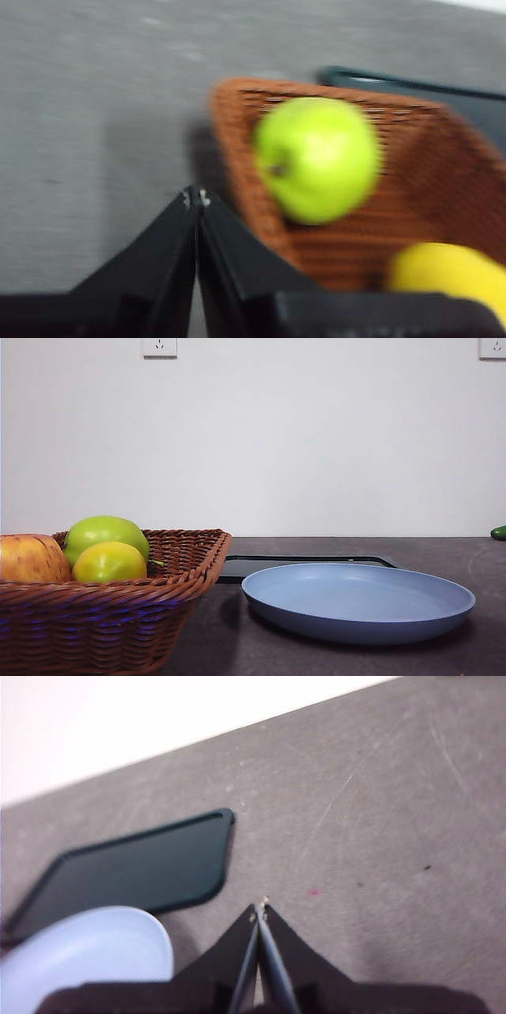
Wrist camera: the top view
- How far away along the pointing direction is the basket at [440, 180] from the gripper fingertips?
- 179 mm.
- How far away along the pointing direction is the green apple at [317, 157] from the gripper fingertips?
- 110 mm.
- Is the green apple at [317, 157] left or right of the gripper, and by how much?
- 63 mm right.
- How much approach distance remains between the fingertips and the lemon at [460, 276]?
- 60 mm.
